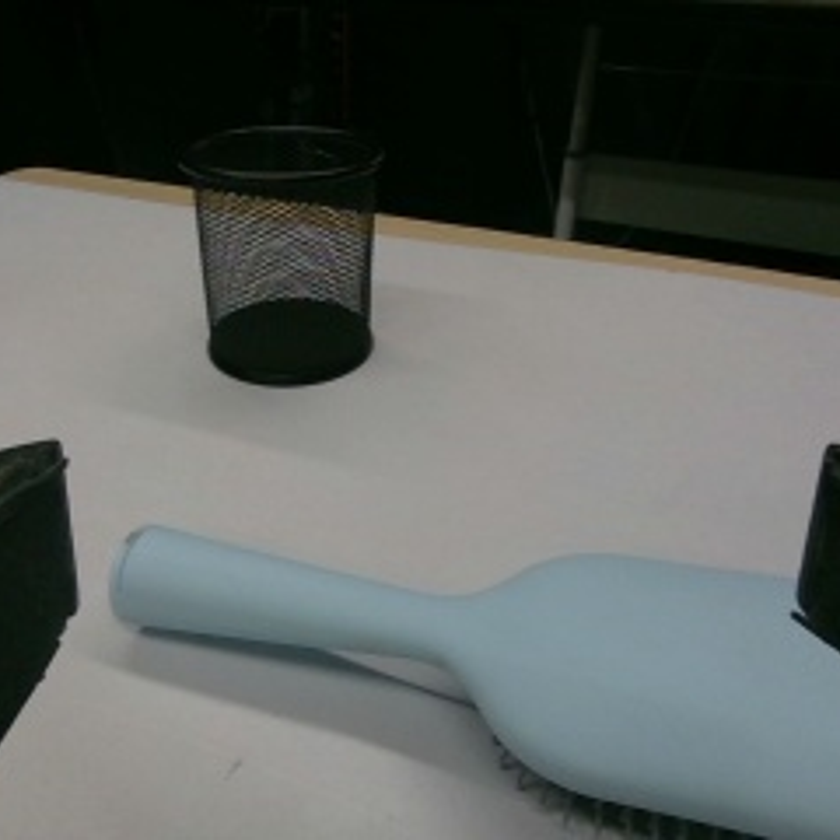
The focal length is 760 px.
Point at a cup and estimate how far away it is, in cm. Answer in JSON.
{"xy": [281, 176], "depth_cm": 29.9}
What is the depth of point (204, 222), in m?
0.329
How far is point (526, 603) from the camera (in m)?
0.193
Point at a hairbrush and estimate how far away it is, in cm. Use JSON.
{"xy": [652, 687], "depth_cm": 16.7}
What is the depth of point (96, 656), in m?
0.223
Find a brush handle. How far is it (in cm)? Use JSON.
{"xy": [194, 586], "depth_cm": 21.0}
